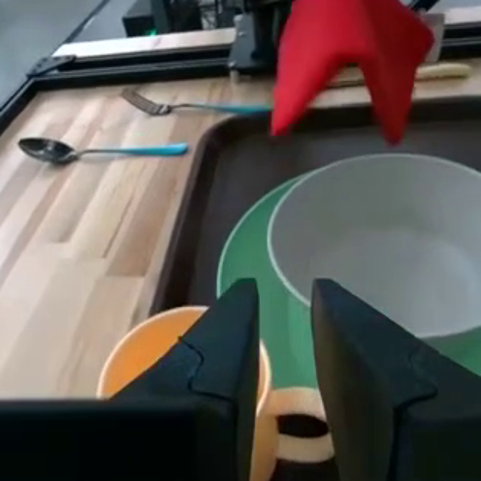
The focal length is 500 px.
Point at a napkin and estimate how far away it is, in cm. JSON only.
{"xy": [353, 26], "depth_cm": 35.4}
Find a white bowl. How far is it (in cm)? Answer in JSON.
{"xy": [397, 223], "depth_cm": 39.4}
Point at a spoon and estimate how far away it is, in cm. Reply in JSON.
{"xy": [51, 151], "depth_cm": 57.8}
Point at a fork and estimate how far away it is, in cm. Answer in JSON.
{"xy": [145, 106], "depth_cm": 65.9}
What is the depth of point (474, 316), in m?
0.331
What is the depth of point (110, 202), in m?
0.511
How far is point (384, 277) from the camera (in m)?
0.375
